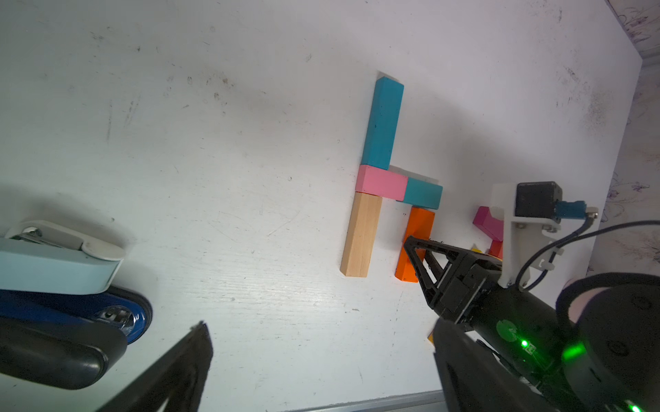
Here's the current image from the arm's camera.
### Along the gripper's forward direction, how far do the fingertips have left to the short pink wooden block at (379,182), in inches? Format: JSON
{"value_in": 7.1}

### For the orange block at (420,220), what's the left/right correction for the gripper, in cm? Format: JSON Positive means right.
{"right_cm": 12.1}

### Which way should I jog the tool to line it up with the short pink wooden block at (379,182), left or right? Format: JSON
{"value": "right"}

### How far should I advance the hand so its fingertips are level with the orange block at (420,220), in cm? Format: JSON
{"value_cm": 19.3}

